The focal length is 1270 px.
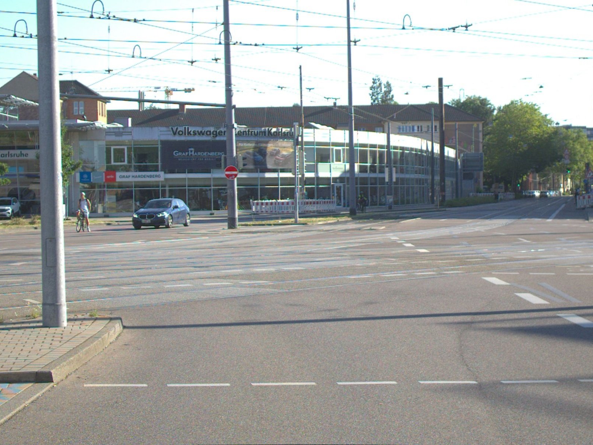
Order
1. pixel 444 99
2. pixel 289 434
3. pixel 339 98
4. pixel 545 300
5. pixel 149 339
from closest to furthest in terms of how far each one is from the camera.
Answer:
1. pixel 289 434
2. pixel 149 339
3. pixel 545 300
4. pixel 339 98
5. pixel 444 99

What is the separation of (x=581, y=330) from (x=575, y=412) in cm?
587

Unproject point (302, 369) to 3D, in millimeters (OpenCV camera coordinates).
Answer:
(56, 1328, 11519)

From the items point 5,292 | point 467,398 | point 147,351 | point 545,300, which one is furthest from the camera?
point 5,292

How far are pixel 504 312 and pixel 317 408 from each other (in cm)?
826

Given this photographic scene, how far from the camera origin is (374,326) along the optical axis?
15301 millimetres

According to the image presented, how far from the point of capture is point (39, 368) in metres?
10.6

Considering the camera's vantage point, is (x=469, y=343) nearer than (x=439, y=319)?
Yes

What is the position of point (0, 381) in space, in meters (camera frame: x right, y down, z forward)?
(-2.37, 1.26, 10.17)

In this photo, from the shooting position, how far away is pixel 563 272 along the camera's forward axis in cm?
2371

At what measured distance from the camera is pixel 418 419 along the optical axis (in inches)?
358

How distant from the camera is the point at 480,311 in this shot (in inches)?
676

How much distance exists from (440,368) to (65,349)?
3.50 meters

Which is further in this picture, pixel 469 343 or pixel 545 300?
pixel 545 300

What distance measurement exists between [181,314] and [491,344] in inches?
174

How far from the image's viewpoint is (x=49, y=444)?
7.97m

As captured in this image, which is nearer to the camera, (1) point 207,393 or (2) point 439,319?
(1) point 207,393

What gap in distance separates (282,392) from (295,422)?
4.71 feet

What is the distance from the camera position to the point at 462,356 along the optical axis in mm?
12852

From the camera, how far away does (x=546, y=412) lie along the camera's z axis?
9.41 metres

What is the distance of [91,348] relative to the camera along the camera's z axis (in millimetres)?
11935

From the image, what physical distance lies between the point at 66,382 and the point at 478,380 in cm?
350

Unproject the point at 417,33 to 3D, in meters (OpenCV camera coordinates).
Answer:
(3.09, -4.80, 32.61)
